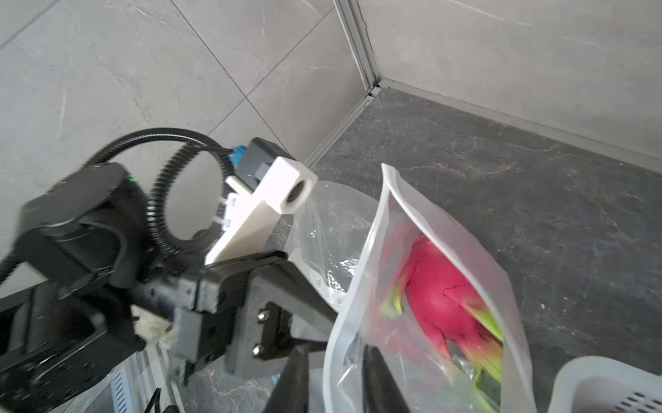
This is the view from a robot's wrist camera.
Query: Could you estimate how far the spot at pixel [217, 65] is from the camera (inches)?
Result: About 20.1 inches.
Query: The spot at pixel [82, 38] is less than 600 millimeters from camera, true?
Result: Yep
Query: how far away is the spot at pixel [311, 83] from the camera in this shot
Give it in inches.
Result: Close to 25.2 inches.
